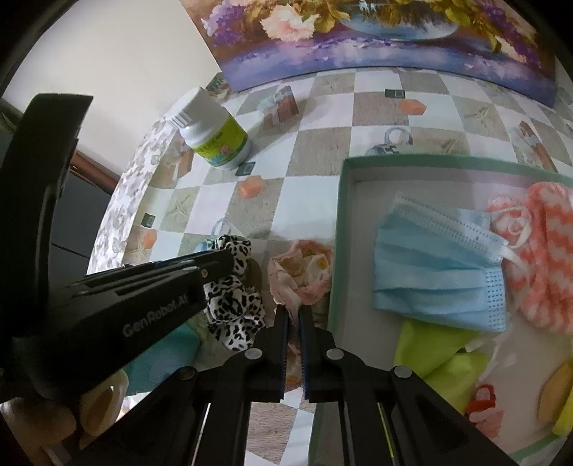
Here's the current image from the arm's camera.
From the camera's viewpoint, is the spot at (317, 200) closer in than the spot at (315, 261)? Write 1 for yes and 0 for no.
0
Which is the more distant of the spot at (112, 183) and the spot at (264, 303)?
Of the pair the spot at (112, 183) and the spot at (264, 303), the one farther out is the spot at (112, 183).
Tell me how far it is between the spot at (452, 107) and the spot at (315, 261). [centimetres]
The spot at (315, 261) lies at a distance from the spot at (452, 107) of about 23.4 centimeters.
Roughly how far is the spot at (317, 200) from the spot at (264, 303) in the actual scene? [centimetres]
In the real scene, the spot at (317, 200) and the spot at (264, 303) are separated by 9.9 centimeters, point to point.
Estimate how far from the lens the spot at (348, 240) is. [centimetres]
From the lens, the spot at (348, 240) is about 15.6 centimeters away.
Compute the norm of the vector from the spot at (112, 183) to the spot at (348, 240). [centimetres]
The spot at (348, 240) lies at a distance from the spot at (112, 183) of about 158.5 centimeters.
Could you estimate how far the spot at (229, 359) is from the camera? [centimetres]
The range from the camera to the spot at (229, 359) is 7.5 centimeters.
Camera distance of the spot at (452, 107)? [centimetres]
The camera sees the spot at (452, 107) at a depth of 15.3 centimeters.
